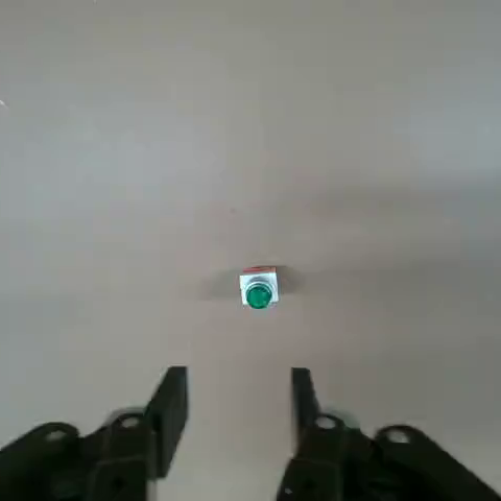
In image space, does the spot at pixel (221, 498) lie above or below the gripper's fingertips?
below
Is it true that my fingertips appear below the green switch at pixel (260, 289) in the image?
yes
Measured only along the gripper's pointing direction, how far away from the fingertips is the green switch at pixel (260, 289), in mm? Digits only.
235
